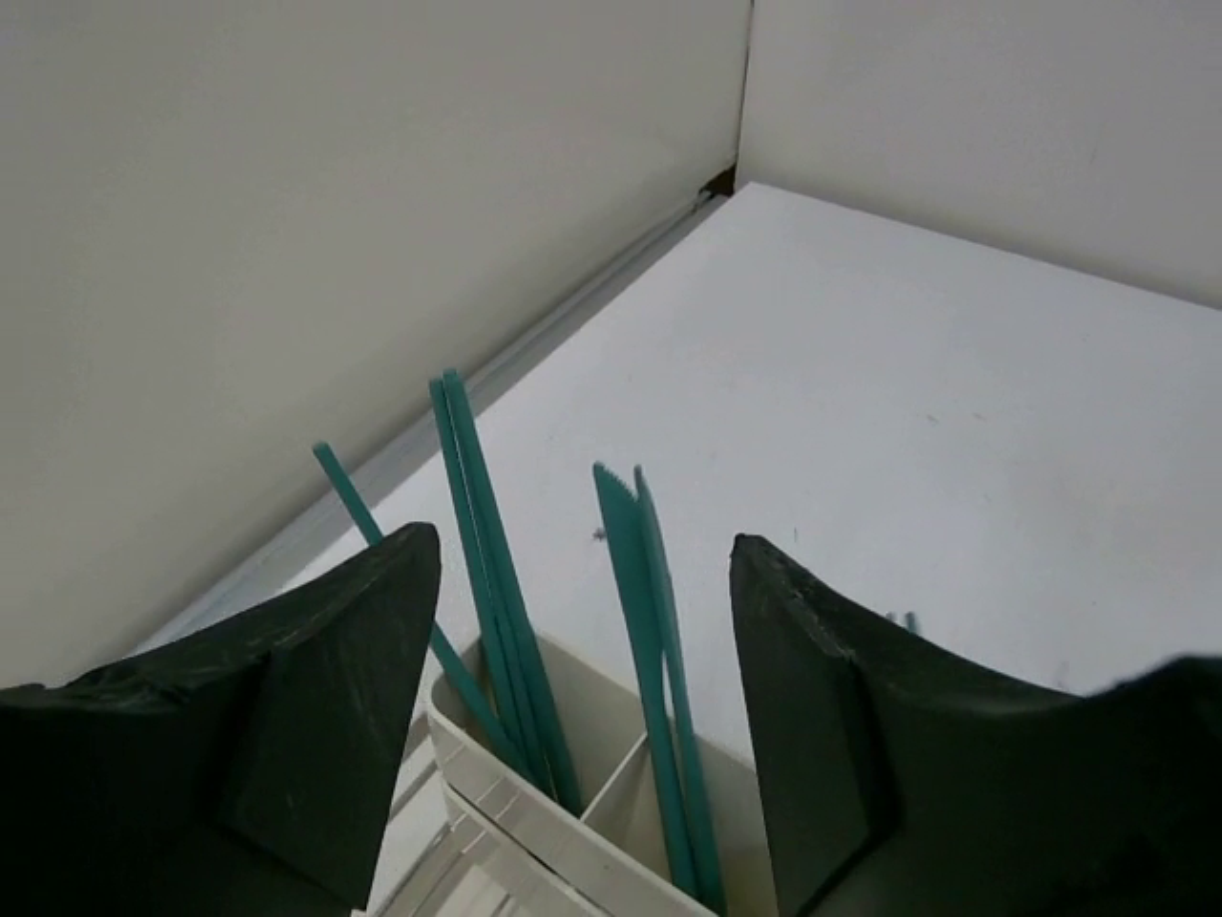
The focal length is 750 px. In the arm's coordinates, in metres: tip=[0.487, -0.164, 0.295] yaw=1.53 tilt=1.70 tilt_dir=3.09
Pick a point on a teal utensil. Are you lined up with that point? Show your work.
Teal utensil: pixel (617, 501)
Spot straight below the gripper: (601, 771)
Error right in the image: about 0.007 m
Error up in the image: about 0.043 m
Image right, in the arm's axes = (cos(yaw), sin(yaw)) = (cos(1.53), sin(1.53)) = (0.041, 0.999)
Image up, in the arm's axes = (-sin(yaw), cos(yaw)) = (-0.999, 0.041)
Move = error right * image right + error up * image up = 0.007 * (0.041, 0.999) + 0.043 * (-0.999, 0.041) = (-0.043, 0.009) m
Target = tip + move = (0.487, -0.164) + (-0.043, 0.009) = (0.444, -0.155) m
Length of the move = sqrt((-0.043)^2 + 0.009^2) = 0.044 m
Lined up (within 0.02 m)? 0.044 >= 0.02, so no
